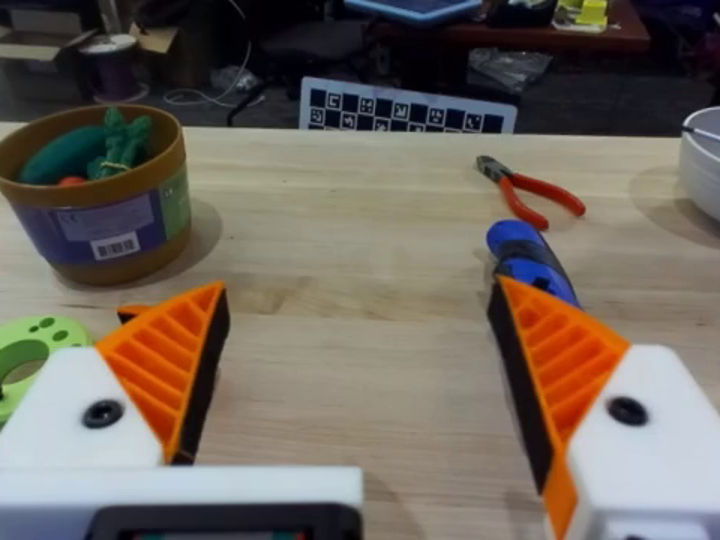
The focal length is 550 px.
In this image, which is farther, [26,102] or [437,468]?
[26,102]

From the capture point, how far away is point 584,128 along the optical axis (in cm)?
273.9

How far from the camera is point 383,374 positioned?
14.44 inches

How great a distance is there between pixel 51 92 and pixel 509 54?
275.4 cm

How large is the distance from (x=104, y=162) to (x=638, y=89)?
3364 millimetres

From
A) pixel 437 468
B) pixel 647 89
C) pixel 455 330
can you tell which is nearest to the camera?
pixel 437 468

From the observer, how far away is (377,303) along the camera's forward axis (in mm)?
419

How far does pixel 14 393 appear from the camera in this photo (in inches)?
12.87

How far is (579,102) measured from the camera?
296.2cm

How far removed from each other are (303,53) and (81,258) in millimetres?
2043

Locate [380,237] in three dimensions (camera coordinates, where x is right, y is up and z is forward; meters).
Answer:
(0.018, 0.029, 0.485)

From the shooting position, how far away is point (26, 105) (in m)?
3.152

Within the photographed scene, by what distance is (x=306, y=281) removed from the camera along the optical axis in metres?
0.439

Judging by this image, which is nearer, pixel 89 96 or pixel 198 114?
pixel 198 114

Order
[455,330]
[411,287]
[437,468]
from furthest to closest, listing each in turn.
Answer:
[411,287]
[455,330]
[437,468]

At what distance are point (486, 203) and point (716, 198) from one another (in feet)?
0.627

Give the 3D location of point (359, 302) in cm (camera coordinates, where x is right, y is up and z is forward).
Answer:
(-0.1, -2.5, 42.0)

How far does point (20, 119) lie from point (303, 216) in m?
3.199

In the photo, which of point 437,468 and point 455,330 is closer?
point 437,468

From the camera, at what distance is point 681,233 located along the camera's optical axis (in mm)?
492

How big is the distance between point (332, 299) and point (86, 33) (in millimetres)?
3391

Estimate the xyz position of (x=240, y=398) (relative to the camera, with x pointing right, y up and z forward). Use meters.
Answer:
(-0.076, -0.082, 0.351)

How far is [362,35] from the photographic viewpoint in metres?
2.400
